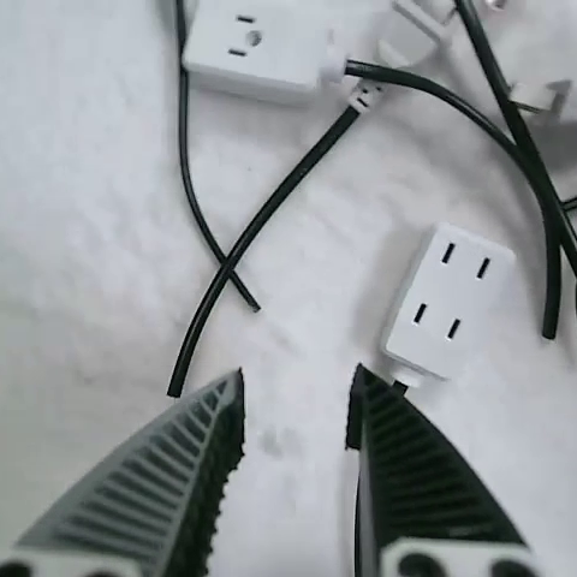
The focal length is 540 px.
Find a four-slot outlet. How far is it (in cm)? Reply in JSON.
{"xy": [448, 299], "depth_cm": 18.9}
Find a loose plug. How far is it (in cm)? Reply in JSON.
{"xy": [552, 99], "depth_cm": 18.1}
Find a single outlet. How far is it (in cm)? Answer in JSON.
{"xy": [253, 45], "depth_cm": 19.0}
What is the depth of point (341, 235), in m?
0.20
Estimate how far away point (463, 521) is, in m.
0.08
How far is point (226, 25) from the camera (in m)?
0.19
